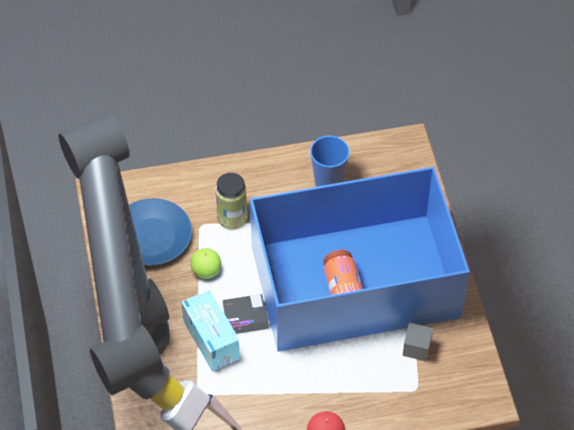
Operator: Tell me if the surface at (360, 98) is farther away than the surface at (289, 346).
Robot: yes
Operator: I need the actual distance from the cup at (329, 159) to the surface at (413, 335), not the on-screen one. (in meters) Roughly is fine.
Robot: Straight line: 0.5 m.
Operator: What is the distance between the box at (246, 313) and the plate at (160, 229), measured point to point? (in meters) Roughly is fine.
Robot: It's about 0.3 m.
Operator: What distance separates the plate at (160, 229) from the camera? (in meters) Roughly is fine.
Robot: Its depth is about 3.4 m.
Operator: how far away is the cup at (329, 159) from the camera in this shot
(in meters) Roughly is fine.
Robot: Roughly 3.4 m from the viewpoint.
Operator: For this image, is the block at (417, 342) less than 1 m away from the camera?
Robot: no
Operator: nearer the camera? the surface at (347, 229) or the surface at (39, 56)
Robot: The surface at (347, 229).
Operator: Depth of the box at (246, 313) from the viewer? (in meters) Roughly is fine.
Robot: Looks like 3.2 m.
